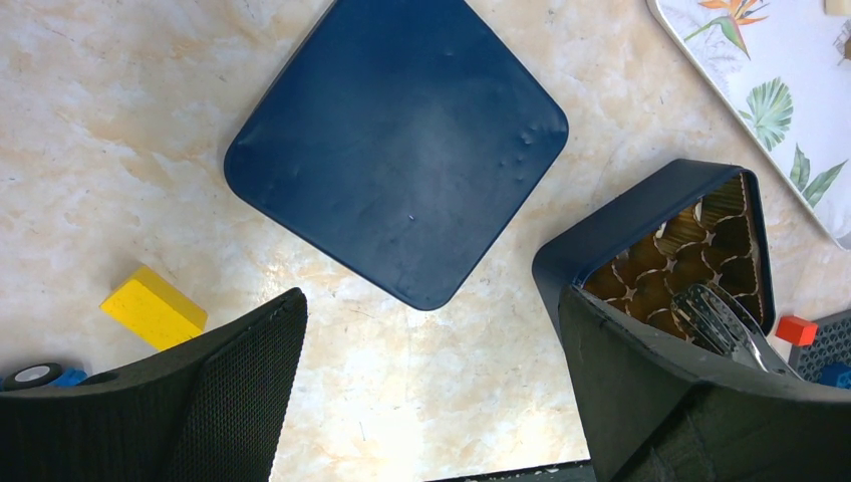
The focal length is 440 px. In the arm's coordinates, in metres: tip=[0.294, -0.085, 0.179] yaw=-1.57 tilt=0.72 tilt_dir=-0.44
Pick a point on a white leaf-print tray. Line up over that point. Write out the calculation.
White leaf-print tray: at (764, 45)
Spot straight below the gripper: (350, 219)
Error right in the image ≈ 0.364 m
Error up in the image ≈ 0.135 m
Image right, in the arm's axes = (cos(yaw), sin(yaw)) = (cos(-1.57), sin(-1.57)) = (0.001, -1.000)
Image up, in the arm's axes = (-sin(yaw), cos(yaw)) = (1.000, 0.001)
Move = error right × image right + error up × image up = 0.364 × (0.001, -1.000) + 0.135 × (1.000, 0.001) = (0.135, -0.364) m
Target = tip + move = (0.294, -0.085) + (0.135, -0.364) = (0.429, -0.449) m
Length of the move = √(0.135² + (-0.364)²) = 0.388 m
Lined up already (within 0.02 m)? 0.388 ≥ 0.02, so no
